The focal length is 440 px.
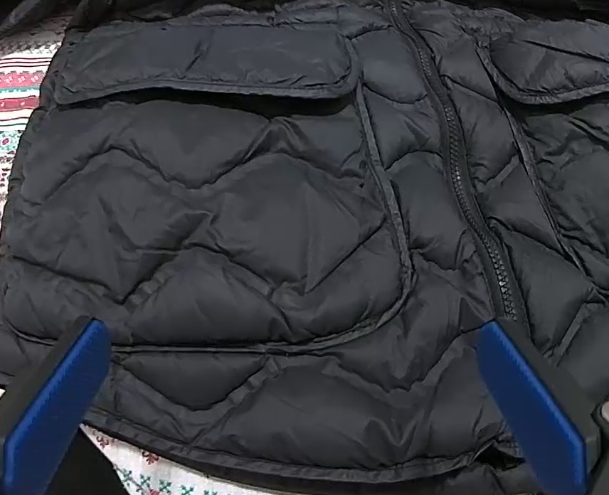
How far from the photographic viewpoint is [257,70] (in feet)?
0.789

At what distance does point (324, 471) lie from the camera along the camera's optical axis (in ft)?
0.562

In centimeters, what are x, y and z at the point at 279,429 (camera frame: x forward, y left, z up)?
(17.1, 1.0, -7.5)

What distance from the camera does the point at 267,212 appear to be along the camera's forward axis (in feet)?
0.678

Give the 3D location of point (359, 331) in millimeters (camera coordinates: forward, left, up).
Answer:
(194, -25, -37)

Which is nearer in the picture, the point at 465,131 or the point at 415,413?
the point at 415,413

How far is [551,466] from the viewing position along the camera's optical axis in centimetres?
7.1

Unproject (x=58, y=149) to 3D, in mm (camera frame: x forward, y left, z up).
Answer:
(220, 141, 53)

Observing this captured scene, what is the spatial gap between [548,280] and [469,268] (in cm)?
4.6

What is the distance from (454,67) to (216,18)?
0.186 metres

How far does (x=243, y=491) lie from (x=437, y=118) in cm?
24.2

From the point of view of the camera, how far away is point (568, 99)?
241 millimetres

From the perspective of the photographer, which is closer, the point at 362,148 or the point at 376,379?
the point at 376,379

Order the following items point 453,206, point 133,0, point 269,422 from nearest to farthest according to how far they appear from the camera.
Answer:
point 269,422, point 453,206, point 133,0

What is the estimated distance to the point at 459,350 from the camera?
19.7cm

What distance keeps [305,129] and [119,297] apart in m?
0.132

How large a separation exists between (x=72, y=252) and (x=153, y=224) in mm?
44

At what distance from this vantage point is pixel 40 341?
0.613 feet

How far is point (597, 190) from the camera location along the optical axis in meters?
0.225

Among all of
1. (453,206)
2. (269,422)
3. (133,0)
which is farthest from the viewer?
(133,0)

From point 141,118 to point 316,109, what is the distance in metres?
0.099

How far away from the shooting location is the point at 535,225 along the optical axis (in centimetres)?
23.0

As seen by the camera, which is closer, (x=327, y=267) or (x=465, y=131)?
(x=327, y=267)
